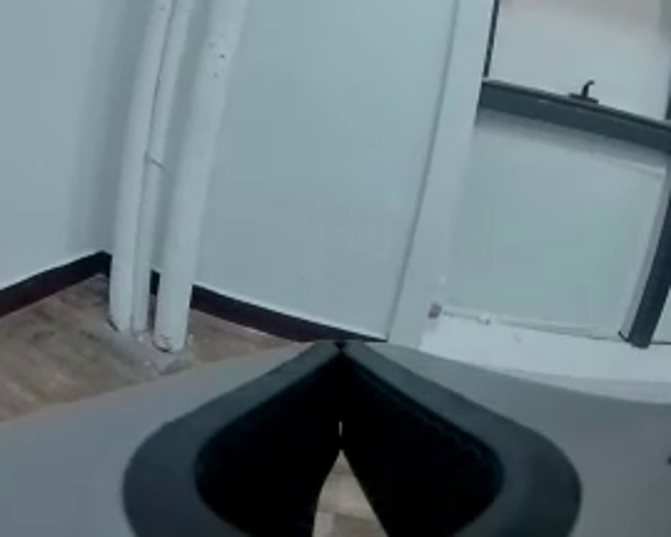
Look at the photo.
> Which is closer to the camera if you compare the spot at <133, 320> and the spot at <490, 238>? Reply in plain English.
Of the spot at <133, 320> and the spot at <490, 238>, nearest the camera position is the spot at <133, 320>.
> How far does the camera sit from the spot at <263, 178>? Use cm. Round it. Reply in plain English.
Judging by eye, the spot at <263, 178> is 104 cm from the camera.
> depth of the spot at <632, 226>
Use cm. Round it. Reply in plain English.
Measured from the camera, the spot at <632, 226> is 121 cm away.
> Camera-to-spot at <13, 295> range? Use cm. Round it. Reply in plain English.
The range from the camera to the spot at <13, 295> is 90 cm.
